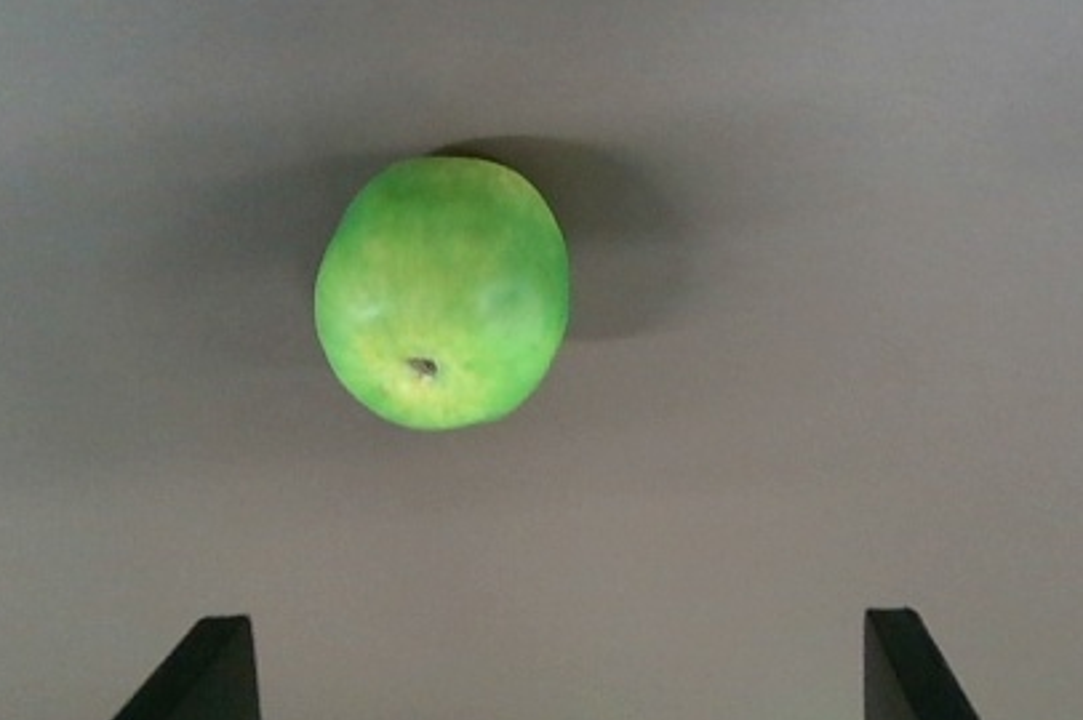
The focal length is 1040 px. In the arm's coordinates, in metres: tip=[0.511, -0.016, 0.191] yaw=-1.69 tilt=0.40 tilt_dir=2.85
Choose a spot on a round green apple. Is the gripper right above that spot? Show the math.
Round green apple: at (444, 278)
Where the gripper would land: (632, 146)
Gap right in the image: about -0.049 m
Gap up in the image: about -0.015 m
Image right, in the arm's axes = (cos(yaw), sin(yaw)) = (cos(-1.69), sin(-1.69)) = (-0.119, -0.993)
Image up, in the arm's axes = (-sin(yaw), cos(yaw)) = (0.993, -0.119)
Move = gap right * image right + gap up * image up = -0.049 * (-0.119, -0.993) + (-0.015) * (0.993, -0.119) = (-0.009, 0.050) m
Target = tip + move = (0.511, -0.016) + (-0.009, 0.050) = (0.502, 0.034) m
Length of the move = sqrt((-0.009)^2 + 0.050^2) = 0.051 m
Lined up (within 0.02 m)? 0.051 >= 0.02, so no
